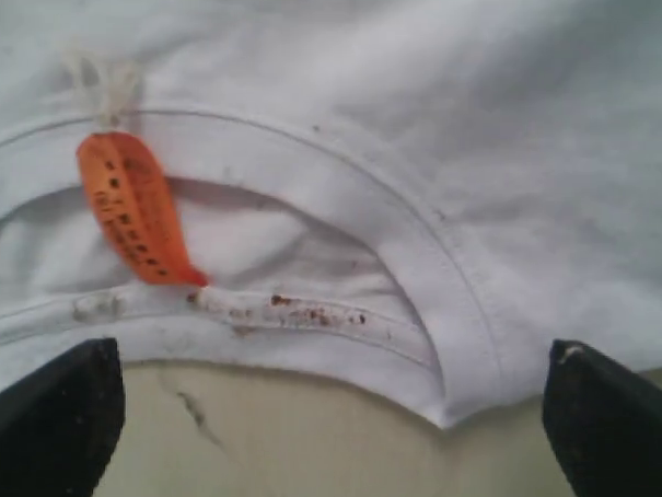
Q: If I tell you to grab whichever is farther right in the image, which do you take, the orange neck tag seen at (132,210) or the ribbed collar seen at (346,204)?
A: the ribbed collar
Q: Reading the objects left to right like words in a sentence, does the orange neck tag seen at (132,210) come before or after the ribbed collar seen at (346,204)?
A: before
